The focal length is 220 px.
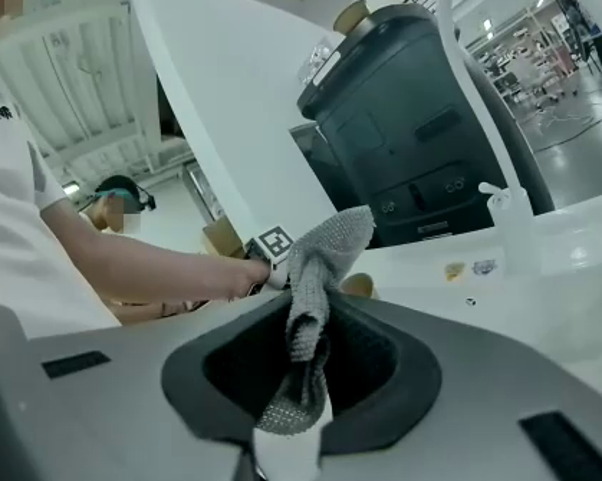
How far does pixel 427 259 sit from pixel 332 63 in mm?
536

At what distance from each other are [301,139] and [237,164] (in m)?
0.592

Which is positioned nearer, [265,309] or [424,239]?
[265,309]

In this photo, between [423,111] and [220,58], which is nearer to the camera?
[423,111]

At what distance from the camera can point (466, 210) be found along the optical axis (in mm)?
490

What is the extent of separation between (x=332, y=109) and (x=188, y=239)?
2892 millimetres

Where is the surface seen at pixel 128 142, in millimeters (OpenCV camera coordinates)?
(-2155, -1081, 2079)

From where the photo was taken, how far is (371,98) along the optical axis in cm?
49.4

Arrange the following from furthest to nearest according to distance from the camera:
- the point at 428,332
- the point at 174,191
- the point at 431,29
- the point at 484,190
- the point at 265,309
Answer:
the point at 174,191, the point at 431,29, the point at 484,190, the point at 265,309, the point at 428,332

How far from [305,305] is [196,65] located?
0.714 m

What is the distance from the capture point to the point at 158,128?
81.91 inches

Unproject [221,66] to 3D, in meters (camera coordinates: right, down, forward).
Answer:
(-0.253, -0.517, 0.503)

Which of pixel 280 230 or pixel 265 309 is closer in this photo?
pixel 265 309

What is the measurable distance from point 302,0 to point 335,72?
4.739 m

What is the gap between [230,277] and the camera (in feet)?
1.201

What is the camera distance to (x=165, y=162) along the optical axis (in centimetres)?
281.7

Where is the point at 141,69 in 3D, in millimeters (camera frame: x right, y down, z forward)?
(-1366, -1321, 1192)

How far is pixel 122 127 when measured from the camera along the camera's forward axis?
186.9 cm

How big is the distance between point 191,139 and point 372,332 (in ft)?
2.383

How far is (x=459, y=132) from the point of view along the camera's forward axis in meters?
0.399

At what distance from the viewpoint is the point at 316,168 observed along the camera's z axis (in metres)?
1.002

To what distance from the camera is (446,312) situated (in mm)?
350

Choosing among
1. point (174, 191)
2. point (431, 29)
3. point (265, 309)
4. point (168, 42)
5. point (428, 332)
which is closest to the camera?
point (428, 332)
